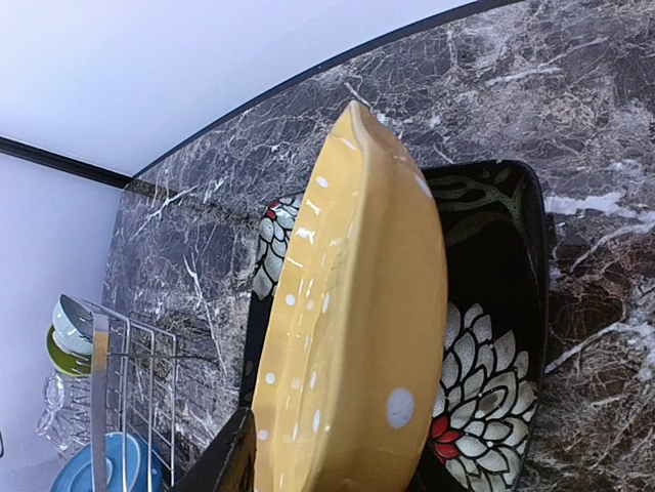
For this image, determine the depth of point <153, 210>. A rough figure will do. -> 0.53 m
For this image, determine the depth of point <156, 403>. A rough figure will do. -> 0.40 m
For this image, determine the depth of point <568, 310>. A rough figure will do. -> 0.13 m
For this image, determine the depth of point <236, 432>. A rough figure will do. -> 0.08 m
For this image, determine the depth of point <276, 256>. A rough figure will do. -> 0.25 m
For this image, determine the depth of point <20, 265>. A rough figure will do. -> 0.60 m
